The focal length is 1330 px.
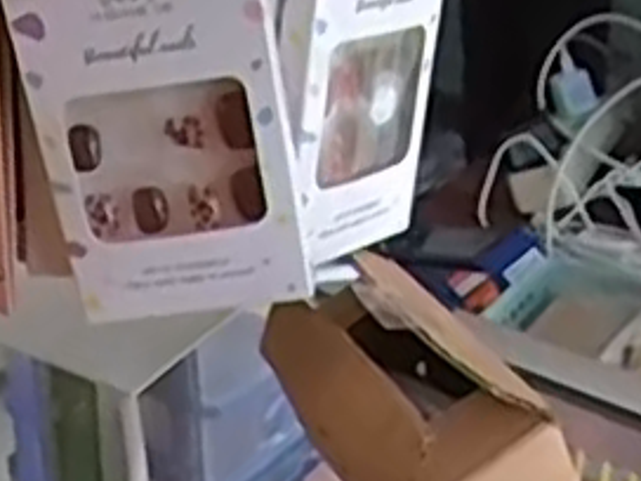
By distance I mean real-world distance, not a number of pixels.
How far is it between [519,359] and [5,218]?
9.05 inches

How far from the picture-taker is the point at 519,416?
38.0cm

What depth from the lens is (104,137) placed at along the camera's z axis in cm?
37.7

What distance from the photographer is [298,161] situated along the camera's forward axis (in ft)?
1.27

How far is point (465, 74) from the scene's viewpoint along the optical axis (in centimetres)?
286.1

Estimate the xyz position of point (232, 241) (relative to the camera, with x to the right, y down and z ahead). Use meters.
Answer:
(-0.026, 0.000, 0.384)

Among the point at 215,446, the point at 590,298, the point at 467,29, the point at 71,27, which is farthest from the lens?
the point at 467,29

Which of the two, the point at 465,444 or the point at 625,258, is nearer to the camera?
the point at 465,444

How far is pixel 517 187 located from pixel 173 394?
1.762ft

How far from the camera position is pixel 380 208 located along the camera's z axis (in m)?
0.43

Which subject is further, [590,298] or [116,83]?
[590,298]

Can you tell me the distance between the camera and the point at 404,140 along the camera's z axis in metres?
0.43

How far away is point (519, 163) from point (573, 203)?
0.196ft

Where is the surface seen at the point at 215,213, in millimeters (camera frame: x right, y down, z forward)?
(-30, -8, 383)

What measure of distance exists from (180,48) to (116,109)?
29mm

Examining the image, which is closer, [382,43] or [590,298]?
[382,43]

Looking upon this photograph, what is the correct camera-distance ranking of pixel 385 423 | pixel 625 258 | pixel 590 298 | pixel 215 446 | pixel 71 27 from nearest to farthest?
pixel 71 27 < pixel 385 423 < pixel 215 446 < pixel 590 298 < pixel 625 258

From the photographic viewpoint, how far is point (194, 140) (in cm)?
37.1

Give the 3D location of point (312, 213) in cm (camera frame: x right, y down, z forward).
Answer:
(-0.3, -0.8, 40.0)

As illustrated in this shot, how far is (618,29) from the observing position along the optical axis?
1.21 meters

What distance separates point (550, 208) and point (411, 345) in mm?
757

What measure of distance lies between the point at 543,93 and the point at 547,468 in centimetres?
95.9

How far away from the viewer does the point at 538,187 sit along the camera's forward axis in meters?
1.16
